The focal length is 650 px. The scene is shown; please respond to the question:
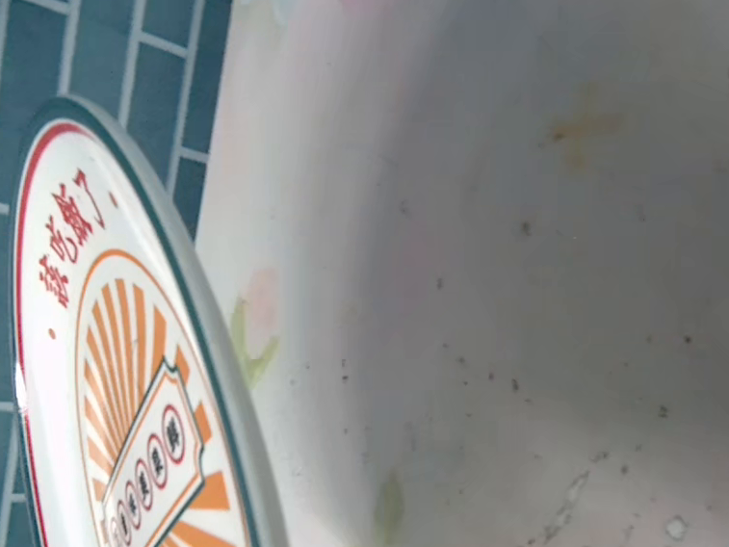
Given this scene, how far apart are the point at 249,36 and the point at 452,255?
0.23m

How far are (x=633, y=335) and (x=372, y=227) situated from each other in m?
0.12

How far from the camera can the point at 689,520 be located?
0.15m

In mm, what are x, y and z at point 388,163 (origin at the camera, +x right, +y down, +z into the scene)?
(8, -39, 263)

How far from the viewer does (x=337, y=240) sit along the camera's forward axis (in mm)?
283

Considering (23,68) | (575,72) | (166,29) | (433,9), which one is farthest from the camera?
(166,29)

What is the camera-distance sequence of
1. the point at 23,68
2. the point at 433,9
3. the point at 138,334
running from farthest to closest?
the point at 23,68 → the point at 433,9 → the point at 138,334

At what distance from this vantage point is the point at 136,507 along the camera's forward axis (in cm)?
15.7

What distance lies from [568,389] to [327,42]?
203 mm

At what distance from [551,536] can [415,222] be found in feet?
0.36

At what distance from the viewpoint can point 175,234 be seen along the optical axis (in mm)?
98

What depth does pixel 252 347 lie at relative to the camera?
334 mm

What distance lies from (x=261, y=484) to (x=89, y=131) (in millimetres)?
86

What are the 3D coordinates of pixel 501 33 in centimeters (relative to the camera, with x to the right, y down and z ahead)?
(4.2, -7.1, 22.5)

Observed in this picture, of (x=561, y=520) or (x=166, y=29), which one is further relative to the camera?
(x=166, y=29)

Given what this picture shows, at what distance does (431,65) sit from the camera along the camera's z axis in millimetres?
251

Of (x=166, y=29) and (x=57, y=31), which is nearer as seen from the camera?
(x=57, y=31)

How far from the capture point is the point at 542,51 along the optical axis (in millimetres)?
211

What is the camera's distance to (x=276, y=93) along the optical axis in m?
0.35

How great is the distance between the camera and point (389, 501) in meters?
0.23

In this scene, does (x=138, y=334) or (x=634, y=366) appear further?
(x=634, y=366)

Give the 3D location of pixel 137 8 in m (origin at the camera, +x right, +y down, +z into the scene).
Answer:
(-0.156, -0.166, 0.444)

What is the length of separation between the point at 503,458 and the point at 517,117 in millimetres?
98
